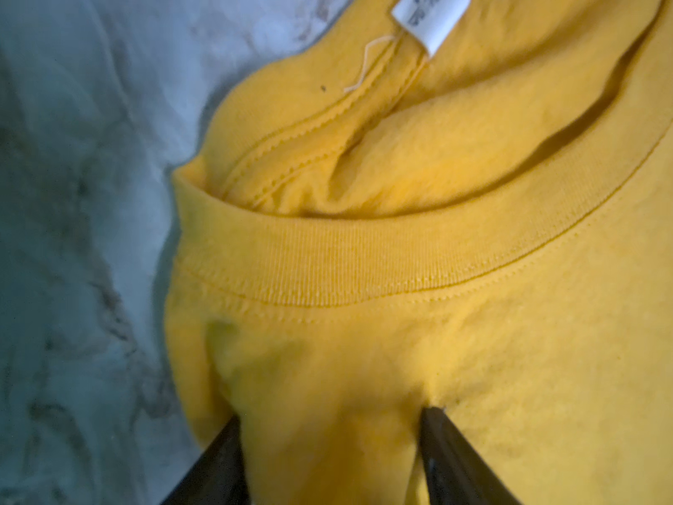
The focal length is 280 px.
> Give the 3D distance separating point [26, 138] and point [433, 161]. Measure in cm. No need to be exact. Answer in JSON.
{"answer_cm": 11}
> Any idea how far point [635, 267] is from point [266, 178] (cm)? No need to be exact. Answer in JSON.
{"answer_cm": 12}
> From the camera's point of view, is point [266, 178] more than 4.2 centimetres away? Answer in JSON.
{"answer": true}
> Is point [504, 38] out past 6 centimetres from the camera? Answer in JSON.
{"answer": true}
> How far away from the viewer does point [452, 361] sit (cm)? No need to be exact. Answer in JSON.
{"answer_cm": 8}
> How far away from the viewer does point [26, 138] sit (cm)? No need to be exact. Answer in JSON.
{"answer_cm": 8}
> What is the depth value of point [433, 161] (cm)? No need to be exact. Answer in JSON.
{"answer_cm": 8}
